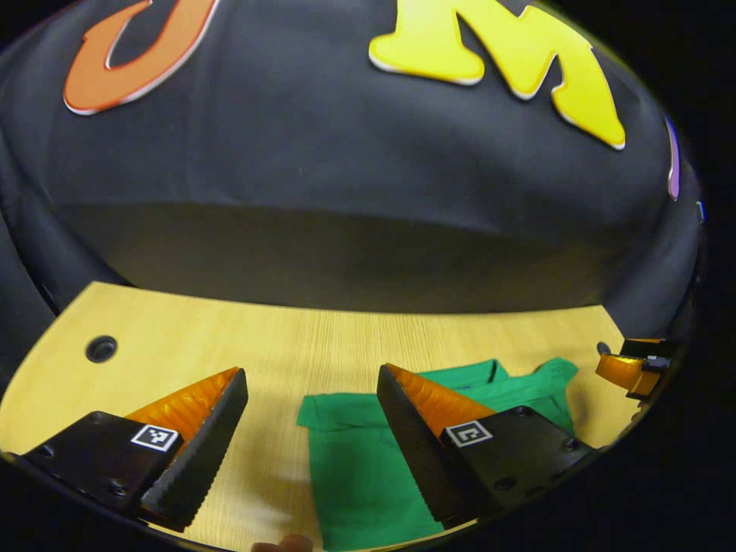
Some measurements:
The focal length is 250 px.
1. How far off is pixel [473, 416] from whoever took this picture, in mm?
~88 mm.
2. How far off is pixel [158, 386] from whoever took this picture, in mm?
~217 mm.
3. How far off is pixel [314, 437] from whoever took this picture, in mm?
~223 mm.
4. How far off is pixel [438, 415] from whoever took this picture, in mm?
~92 mm.
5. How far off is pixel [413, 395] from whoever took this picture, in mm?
~112 mm.
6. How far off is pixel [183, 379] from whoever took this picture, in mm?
~240 mm.
